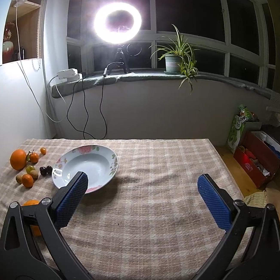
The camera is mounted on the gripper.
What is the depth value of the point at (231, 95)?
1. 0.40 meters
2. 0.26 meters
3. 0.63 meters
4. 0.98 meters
3
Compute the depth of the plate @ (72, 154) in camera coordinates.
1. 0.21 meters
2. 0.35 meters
2
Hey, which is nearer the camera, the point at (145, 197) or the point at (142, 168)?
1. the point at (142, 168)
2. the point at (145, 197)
2
